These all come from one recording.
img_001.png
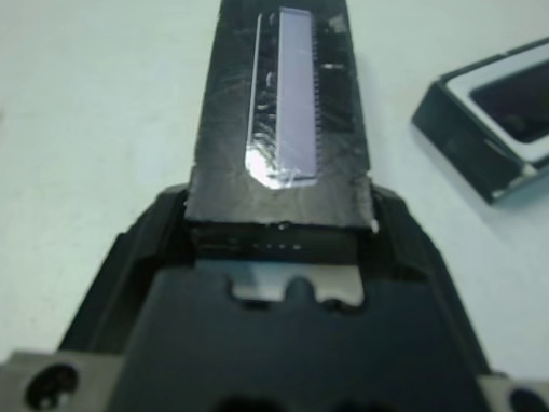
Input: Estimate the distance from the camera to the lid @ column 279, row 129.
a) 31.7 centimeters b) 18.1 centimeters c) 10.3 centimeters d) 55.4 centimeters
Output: c
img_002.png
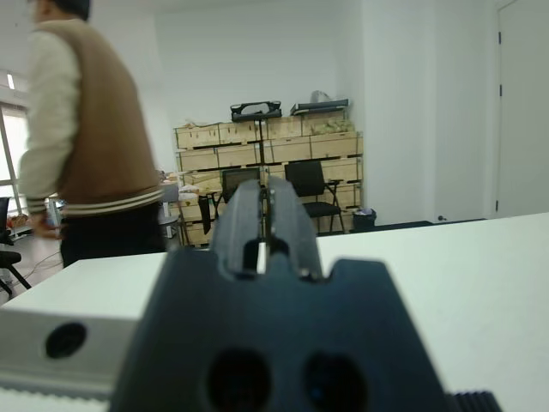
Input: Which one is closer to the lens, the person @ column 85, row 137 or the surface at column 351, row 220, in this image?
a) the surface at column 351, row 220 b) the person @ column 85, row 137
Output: b
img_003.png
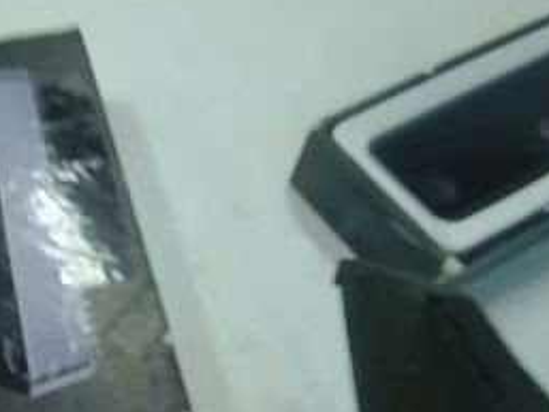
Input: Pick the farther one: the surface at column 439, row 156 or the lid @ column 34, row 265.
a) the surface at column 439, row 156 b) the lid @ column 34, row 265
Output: a
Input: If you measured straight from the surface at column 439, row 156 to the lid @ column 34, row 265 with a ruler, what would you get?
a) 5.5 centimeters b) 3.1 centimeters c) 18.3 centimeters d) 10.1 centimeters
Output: d
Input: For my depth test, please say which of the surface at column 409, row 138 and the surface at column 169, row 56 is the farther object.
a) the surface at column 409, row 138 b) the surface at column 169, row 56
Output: b
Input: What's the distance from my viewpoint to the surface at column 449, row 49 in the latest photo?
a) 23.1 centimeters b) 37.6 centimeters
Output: a
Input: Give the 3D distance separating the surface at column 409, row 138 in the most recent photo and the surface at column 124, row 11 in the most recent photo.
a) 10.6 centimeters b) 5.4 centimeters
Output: a
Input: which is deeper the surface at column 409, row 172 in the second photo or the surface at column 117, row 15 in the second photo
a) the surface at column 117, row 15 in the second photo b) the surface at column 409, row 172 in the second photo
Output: a
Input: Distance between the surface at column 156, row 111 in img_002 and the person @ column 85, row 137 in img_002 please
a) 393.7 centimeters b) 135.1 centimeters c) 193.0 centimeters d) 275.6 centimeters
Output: d
